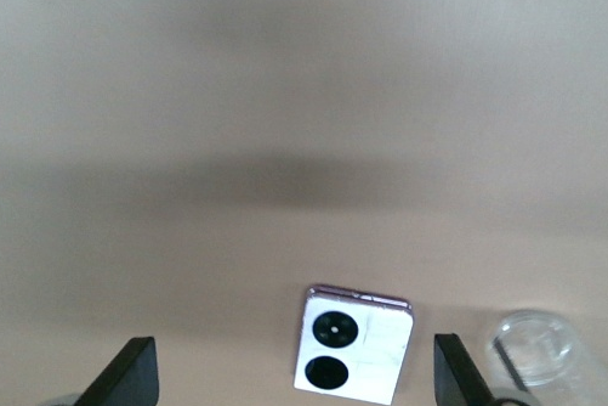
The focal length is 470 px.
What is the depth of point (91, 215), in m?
0.32
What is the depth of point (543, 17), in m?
0.25
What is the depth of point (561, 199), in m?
0.29
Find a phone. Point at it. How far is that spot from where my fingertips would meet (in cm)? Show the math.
Where the fingertips would meet: pixel (295, 342), depth ~ 16.4 cm
Phone: pixel (354, 345), depth ~ 33.2 cm
Forward = object depth - fingertip depth = 33.2 - 16.4 = 16.8 cm
Right of the fingertips ~ 3.1 cm
Down from the fingertips ~ 6.4 cm
Straight-line distance = sqrt(forward**2 + right**2 + down**2) = sqrt(16.8**2 + 3.1**2 + 6.4**2) = 18.2 cm
